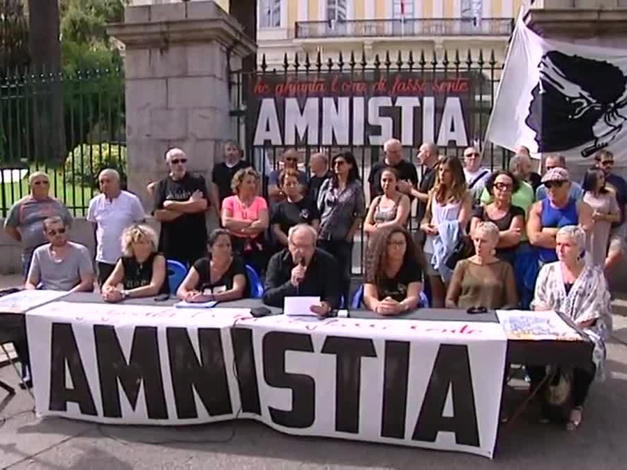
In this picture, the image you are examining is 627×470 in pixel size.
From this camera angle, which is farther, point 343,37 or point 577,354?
point 343,37

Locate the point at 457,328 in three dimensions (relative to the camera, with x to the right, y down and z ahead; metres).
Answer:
(0.85, 0.55, 4.27)

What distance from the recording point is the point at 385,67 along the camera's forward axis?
859 centimetres

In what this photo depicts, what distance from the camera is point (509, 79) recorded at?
8.20 metres

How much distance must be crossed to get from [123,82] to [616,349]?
6903 millimetres

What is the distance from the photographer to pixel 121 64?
1214 centimetres

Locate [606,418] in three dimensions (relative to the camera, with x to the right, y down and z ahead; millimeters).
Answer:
(1929, 1211, 4722)

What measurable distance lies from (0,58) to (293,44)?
19408 mm

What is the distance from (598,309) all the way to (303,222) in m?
2.86

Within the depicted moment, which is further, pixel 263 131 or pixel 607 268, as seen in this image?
pixel 263 131

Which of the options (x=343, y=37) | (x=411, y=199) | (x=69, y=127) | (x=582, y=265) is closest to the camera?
(x=582, y=265)

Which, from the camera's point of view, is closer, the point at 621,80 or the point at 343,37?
the point at 621,80

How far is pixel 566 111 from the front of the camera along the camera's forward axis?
323 inches

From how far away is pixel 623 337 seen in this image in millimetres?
6636

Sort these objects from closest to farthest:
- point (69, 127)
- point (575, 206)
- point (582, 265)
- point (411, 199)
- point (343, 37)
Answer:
point (582, 265)
point (575, 206)
point (411, 199)
point (69, 127)
point (343, 37)

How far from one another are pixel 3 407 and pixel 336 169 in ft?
11.2

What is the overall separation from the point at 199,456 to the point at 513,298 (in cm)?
240

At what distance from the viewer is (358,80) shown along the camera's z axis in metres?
8.67

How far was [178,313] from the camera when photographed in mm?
4775

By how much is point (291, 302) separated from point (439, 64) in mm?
5186

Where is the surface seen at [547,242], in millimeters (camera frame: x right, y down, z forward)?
(1921, 60, 5895)

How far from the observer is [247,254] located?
6.81 m

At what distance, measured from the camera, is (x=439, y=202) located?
20.7ft
